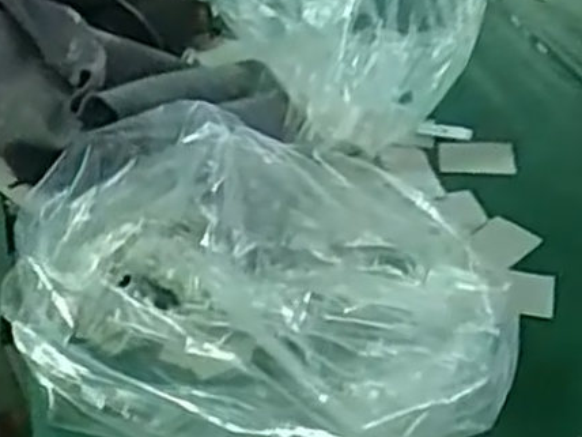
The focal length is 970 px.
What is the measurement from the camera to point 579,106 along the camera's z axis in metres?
0.495

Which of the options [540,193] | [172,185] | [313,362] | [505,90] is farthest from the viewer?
[505,90]

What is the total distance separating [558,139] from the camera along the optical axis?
471 millimetres

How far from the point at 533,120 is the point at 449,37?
7.3 centimetres

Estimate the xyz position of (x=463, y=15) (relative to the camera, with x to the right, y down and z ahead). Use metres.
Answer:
(0.074, -0.089, 0.438)

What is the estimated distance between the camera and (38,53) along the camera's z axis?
17.78 inches

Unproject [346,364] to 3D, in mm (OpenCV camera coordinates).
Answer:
(17, 46, 316)

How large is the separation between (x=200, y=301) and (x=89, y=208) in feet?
0.196

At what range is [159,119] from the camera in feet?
1.254

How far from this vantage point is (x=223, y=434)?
0.327m

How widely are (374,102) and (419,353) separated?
6.55 inches

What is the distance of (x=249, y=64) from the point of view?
18.66 inches

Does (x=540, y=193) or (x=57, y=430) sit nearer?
(x=57, y=430)

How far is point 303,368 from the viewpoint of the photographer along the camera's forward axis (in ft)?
1.055

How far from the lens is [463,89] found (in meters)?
0.479

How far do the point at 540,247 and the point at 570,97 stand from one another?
0.120m

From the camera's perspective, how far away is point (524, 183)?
0.441 meters

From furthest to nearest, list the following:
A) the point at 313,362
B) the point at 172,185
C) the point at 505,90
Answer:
the point at 505,90 → the point at 172,185 → the point at 313,362

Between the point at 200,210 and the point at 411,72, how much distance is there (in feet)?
0.373

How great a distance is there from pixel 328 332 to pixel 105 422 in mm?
85

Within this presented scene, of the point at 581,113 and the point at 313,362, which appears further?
the point at 581,113

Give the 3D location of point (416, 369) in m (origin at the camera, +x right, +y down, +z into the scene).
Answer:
(0.037, 0.046, 0.303)
